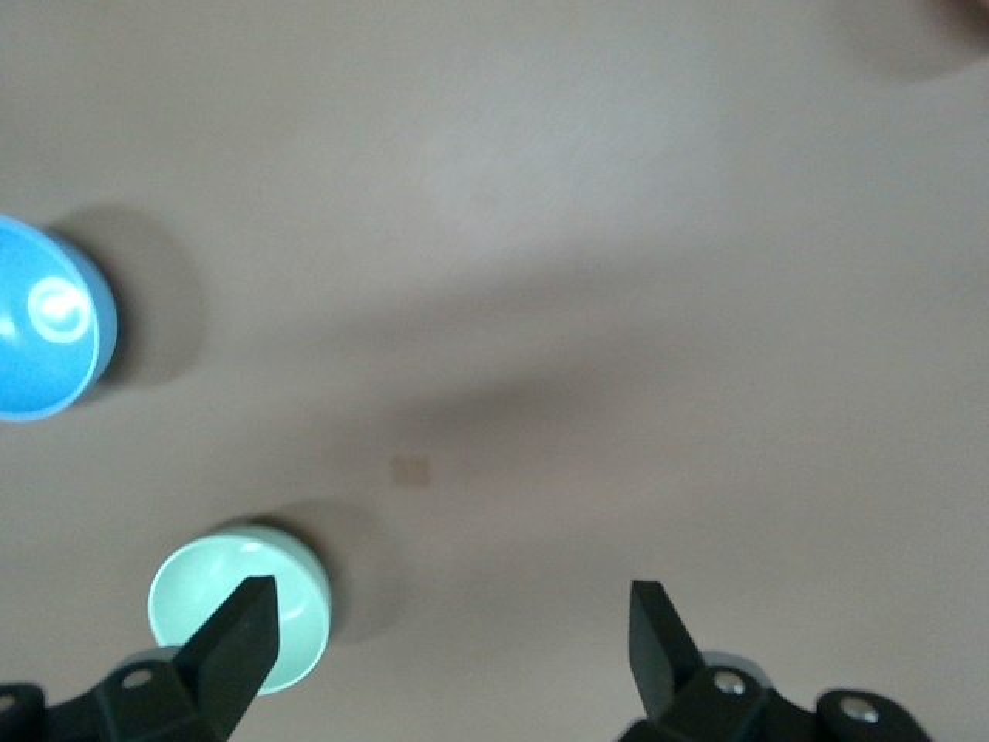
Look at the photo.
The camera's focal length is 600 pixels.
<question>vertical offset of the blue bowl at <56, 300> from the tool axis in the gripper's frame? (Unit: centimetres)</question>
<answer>up by 8.1 centimeters</answer>
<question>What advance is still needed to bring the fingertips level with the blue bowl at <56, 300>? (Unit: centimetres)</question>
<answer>27.7 centimeters</answer>
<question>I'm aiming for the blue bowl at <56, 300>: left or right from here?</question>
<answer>left</answer>
